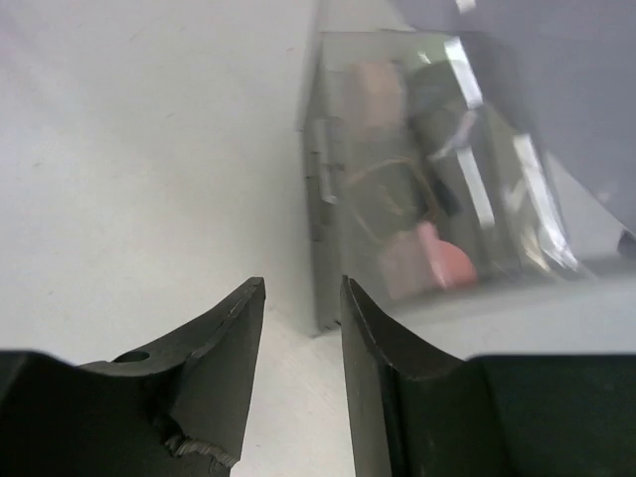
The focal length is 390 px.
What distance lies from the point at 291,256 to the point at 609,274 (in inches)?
15.86

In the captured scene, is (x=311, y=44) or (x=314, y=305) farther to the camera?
(x=311, y=44)

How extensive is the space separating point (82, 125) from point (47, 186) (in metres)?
0.081

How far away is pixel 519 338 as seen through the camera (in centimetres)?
44.4

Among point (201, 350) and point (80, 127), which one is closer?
point (201, 350)

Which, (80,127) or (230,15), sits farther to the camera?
(230,15)

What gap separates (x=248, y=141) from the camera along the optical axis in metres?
0.465

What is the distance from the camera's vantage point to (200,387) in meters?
0.072

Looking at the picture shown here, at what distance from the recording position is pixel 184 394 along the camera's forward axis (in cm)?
6.4

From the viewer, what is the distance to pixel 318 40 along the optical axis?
327mm

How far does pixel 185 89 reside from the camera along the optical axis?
0.472m

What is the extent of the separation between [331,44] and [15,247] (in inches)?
14.56

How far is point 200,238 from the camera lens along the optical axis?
0.423 metres

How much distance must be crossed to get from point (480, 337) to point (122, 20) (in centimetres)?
58.3

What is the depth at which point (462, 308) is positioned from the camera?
1.460ft

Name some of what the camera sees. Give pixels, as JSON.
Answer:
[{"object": "pink puff", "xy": [442, 263]}]

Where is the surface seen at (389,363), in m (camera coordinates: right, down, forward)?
(0.013, 0.022, 0.071)

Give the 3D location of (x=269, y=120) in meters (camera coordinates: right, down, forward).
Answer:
(-0.060, -0.152, 0.477)
